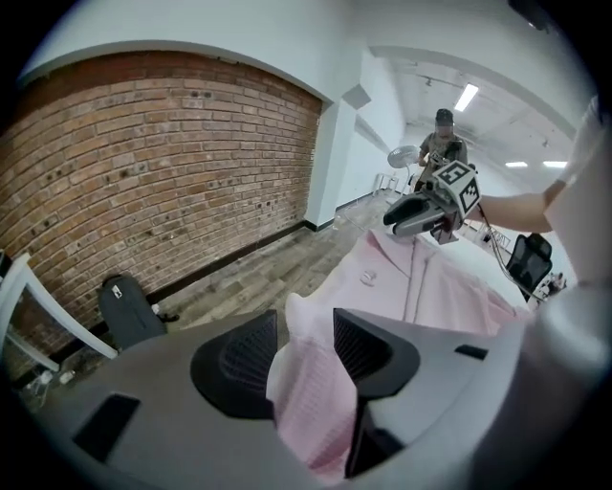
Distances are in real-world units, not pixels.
distance from pixel (360, 179) to pixel (387, 262) is roughly 287.7 cm
The 3D distance between pixel (305, 144) and pixel (416, 297) comes to 143.7 cm.
The camera is separated from pixel (416, 297) by 17.0 cm.
The z-distance from the camera to pixel (206, 264) is 95.8 cm.
As the crow flies, pixel (206, 264) to pixel (250, 325) is 116.1 cm.
Relative to pixel (250, 325), pixel (305, 144) is further back by 113.5 cm.
